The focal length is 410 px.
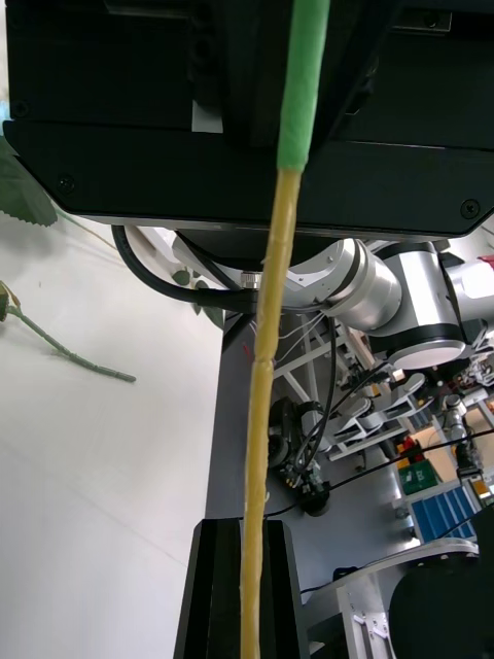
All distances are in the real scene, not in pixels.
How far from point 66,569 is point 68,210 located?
1.019 ft

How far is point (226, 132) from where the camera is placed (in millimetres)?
86

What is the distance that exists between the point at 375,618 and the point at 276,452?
180.3cm

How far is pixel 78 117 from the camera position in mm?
89

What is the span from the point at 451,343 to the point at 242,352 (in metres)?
2.506

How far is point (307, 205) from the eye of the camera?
94 millimetres

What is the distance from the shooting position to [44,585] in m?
0.283

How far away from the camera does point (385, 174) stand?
0.092 metres

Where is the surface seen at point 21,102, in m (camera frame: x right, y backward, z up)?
(-0.049, -0.088, 0.050)

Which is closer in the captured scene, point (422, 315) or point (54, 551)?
point (54, 551)

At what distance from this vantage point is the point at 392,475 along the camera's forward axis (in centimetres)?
509.0

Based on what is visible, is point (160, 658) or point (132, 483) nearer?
point (160, 658)

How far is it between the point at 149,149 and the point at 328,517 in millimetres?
3049

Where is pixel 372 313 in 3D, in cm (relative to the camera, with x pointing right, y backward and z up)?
(12.1, -38.3, 1.5)

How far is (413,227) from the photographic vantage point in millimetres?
93

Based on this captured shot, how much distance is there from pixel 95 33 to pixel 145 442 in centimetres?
41.4

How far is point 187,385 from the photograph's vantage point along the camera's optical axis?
23.02 inches

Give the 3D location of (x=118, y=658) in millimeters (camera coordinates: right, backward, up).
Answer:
(-95, -303, -250)

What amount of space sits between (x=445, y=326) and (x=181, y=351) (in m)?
0.370

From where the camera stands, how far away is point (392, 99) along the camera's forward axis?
3.62 inches

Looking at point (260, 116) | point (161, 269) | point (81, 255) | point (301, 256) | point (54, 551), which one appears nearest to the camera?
point (260, 116)

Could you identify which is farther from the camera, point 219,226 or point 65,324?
point 65,324

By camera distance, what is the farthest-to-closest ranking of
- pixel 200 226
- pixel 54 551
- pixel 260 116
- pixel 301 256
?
1. pixel 54 551
2. pixel 301 256
3. pixel 200 226
4. pixel 260 116
